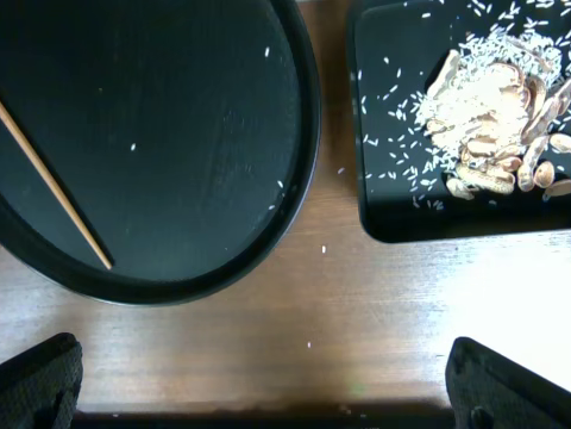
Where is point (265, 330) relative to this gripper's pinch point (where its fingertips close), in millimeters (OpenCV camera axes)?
(-15, 86, 306)

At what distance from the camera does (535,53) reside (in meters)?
0.294

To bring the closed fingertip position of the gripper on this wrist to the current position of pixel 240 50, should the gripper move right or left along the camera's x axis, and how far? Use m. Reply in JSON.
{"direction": "left", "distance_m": 0.031}

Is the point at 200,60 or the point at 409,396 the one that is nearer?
the point at 200,60

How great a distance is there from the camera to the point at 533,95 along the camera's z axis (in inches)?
11.80

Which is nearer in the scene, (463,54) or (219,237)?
(463,54)

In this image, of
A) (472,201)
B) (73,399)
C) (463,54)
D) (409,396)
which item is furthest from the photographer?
(409,396)

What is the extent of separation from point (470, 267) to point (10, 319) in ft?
1.646

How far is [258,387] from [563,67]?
403 mm

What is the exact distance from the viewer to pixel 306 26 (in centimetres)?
30.7

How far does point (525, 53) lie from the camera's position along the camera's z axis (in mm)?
295

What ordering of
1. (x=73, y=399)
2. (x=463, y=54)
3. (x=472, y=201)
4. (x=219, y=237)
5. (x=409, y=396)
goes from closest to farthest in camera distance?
1. (x=73, y=399)
2. (x=463, y=54)
3. (x=472, y=201)
4. (x=219, y=237)
5. (x=409, y=396)

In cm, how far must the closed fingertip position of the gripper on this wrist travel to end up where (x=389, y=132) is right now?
26.7

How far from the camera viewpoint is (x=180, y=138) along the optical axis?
34.0 centimetres

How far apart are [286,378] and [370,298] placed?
0.433 ft

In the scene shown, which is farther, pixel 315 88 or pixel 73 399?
pixel 315 88

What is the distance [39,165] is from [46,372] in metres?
0.350

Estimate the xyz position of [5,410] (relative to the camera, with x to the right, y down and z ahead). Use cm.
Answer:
(-5.0, 3.5, 6.6)

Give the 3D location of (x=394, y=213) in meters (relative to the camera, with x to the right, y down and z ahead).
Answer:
(0.095, 0.000, 0.346)

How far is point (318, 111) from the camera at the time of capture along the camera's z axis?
0.312 metres

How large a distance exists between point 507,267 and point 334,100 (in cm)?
21.4

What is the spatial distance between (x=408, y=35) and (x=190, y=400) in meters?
0.432

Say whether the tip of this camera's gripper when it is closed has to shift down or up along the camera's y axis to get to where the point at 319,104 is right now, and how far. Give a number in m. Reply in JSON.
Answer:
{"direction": "up", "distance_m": 0.123}

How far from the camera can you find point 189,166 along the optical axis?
0.348m

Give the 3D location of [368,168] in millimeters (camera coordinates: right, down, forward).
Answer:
(70, -39, 335)

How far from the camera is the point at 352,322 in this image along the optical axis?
0.388 meters

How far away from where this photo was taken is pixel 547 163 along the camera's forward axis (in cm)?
31.8
